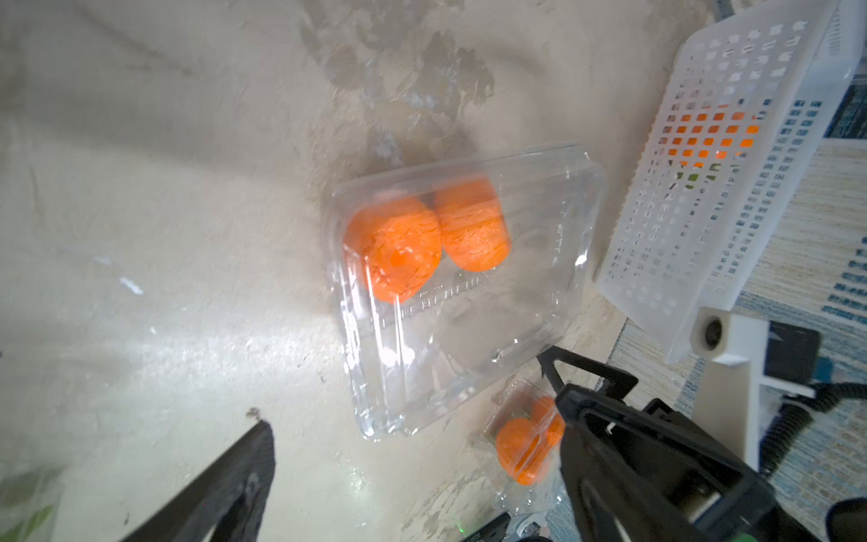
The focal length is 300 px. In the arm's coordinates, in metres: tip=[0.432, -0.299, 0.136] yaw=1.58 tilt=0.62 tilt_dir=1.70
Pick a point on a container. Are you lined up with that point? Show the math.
Container: at (440, 330)
Going straight down, the gripper lands at: (309, 289)
Gap right in the image ≈ 0.102 m
Gap up in the image ≈ -0.068 m
Image right, in the arm's axes = (cos(yaw), sin(yaw)) = (cos(1.58), sin(1.58)) = (-0.009, 1.000)
Image up, in the arm's axes = (-sin(yaw), cos(yaw)) = (-1.000, -0.009)
Move = gap right × image right + gap up × image up = 0.102 × (-0.009, 1.000) + (-0.068) × (-1.000, -0.009) = (0.067, 0.103) m
Target = tip + move = (0.432, -0.299) + (0.067, 0.103) = (0.499, -0.196) m
Length of the move = √(0.067² + 0.103²) = 0.123 m
Lined up (within 0.02 m)? 0.123 ≥ 0.02, so no
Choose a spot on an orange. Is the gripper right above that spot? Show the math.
Orange: at (393, 232)
Going straight down, the gripper lands at: (309, 289)
Gap right in the image ≈ 0.038 m
Gap up in the image ≈ 0.035 m
Image right, in the arm's axes = (cos(yaw), sin(yaw)) = (cos(1.58), sin(1.58)) = (-0.009, 1.000)
Image up, in the arm's axes = (-sin(yaw), cos(yaw)) = (-1.000, -0.009)
Move = gap right × image right + gap up × image up = 0.038 × (-0.009, 1.000) + 0.035 × (-1.000, -0.009) = (-0.035, 0.038) m
Target = tip + move = (0.432, -0.299) + (-0.035, 0.038) = (0.397, -0.261) m
Length of the move = √((-0.035)² + 0.038²) = 0.052 m
Lined up (within 0.02 m)? 0.052 ≥ 0.02, so no
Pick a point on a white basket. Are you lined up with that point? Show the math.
White basket: at (763, 70)
Going straight down, the gripper lands at: (309, 289)
Gap right in the image ≈ 0.371 m
Gap up in the image ≈ 0.124 m
Image right, in the arm's axes = (cos(yaw), sin(yaw)) = (cos(1.58), sin(1.58)) = (-0.009, 1.000)
Image up, in the arm's axes = (-sin(yaw), cos(yaw)) = (-1.000, -0.009)
Move = gap right × image right + gap up × image up = 0.371 × (-0.009, 1.000) + 0.124 × (-1.000, -0.009) = (-0.127, 0.370) m
Target = tip + move = (0.432, -0.299) + (-0.127, 0.370) = (0.305, 0.071) m
Length of the move = √((-0.127)² + 0.370²) = 0.391 m
Lined up (within 0.02 m)? 0.391 ≥ 0.02, so no
